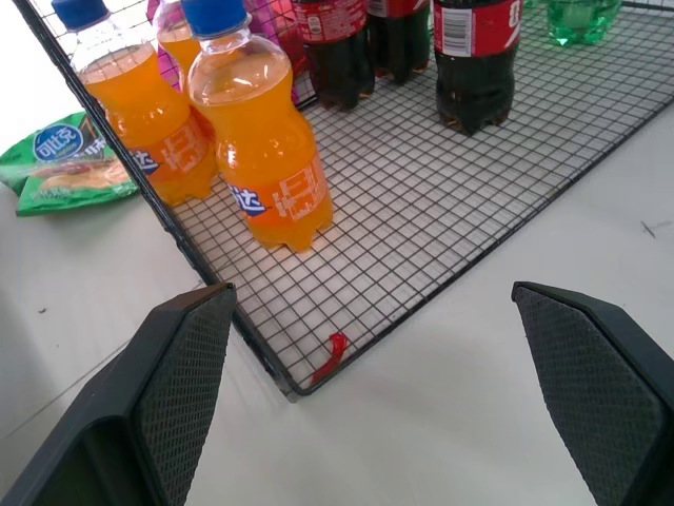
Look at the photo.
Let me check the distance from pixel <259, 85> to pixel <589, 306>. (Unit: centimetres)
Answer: Going straight from pixel <259, 85> to pixel <589, 306> covers 18.3 cm.
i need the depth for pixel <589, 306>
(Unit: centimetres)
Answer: Seen from the camera, pixel <589, 306> lies at a depth of 7.8 cm.
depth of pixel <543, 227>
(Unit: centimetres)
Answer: The distance between the camera and pixel <543, 227> comes out to 25.3 cm.
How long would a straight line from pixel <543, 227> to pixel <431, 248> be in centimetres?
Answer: The Euclidean distance from pixel <543, 227> to pixel <431, 248> measures 7.0 cm.
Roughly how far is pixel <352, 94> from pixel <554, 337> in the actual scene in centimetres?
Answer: The distance of pixel <352, 94> from pixel <554, 337> is about 33.2 cm.
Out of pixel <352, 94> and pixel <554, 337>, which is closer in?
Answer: From the camera's viewpoint, the closer of pixel <352, 94> and pixel <554, 337> is pixel <554, 337>.
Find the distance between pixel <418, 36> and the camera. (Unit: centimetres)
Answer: Pixel <418, 36> lies at roughly 36.7 cm from the camera.
